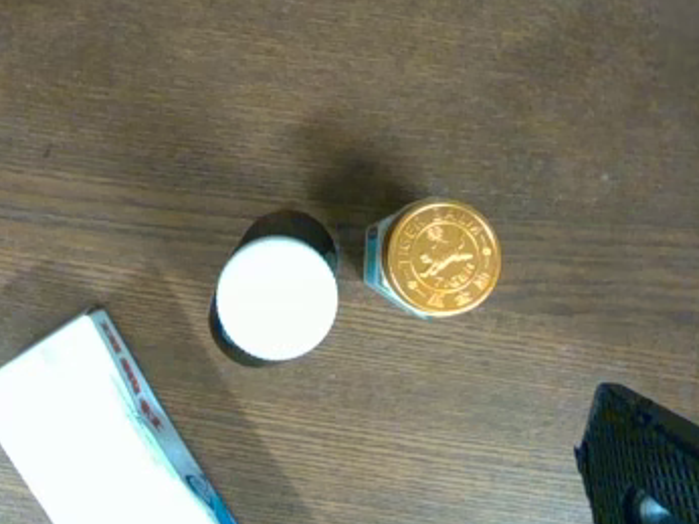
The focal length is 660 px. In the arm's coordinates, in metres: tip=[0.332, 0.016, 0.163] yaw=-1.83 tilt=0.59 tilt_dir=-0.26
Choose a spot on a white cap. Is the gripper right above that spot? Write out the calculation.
White cap: pixel (277, 284)
Going straight down, the gripper lands at: (268, 364)
Error right in the image ≈ 0.002 m
Error up in the image ≈ 0.020 m
Image right, in the arm's axes = (cos(yaw), sin(yaw)) = (cos(-1.83), sin(-1.83)) = (-0.256, -0.967)
Image up, in the arm's axes = (-sin(yaw), cos(yaw)) = (0.967, -0.256)
Move = error right × image right + error up × image up = 0.002 × (-0.256, -0.967) + 0.020 × (0.967, -0.256) = (0.019, -0.007) m
New position = tip + move = (0.332, 0.016) + (0.019, -0.007) = (0.351, 0.009) m
Length of the move = √(0.019² + (-0.007)²) = 0.02025 m
Lined up (within 0.02 m)? 0.02025 ≥ 0.02, so no
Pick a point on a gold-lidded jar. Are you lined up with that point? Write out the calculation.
Gold-lidded jar: pixel (435, 259)
Going straight down, the gripper lands at: (268, 364)
Error right in the image ≈ 0.056 m
Error up in the image ≈ 0.028 m
Image right, in the arm's axes = (cos(yaw), sin(yaw)) = (cos(-1.83), sin(-1.83)) = (-0.256, -0.967)
Image up, in the arm's axes = (-sin(yaw), cos(yaw)) = (0.967, -0.256)
Move = error right × image right + error up × image up = 0.056 × (-0.256, -0.967) + 0.028 × (0.967, -0.256) = (0.013, -0.061) m
New position = tip + move = (0.332, 0.016) + (0.013, -0.061) = (0.345, -0.045) m
Length of the move = √(0.013² + (-0.061)²) = 0.062 m
Lined up (within 0.02 m)? 0.062 ≥ 0.02, so no
